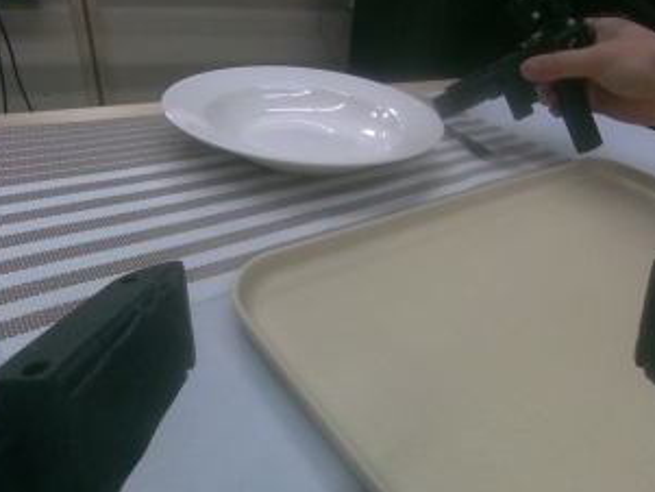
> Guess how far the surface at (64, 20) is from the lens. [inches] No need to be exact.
50 inches
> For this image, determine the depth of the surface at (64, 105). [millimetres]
1355 millimetres
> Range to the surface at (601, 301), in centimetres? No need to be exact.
25 centimetres
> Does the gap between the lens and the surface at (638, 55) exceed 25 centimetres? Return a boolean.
true
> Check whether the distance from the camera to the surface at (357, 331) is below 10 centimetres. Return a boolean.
false
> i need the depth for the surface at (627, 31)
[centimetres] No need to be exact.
36 centimetres
